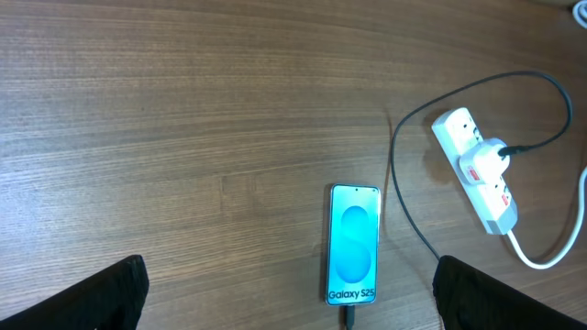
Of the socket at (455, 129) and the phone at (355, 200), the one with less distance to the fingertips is the phone.
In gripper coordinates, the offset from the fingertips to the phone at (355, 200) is 7.7 cm right, 13.0 cm down and 24.4 cm forward.
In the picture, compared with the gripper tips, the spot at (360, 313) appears lower.
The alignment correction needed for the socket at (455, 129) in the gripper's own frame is 23.0 cm right and 6.7 cm down.
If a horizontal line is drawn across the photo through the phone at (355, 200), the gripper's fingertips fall below it.
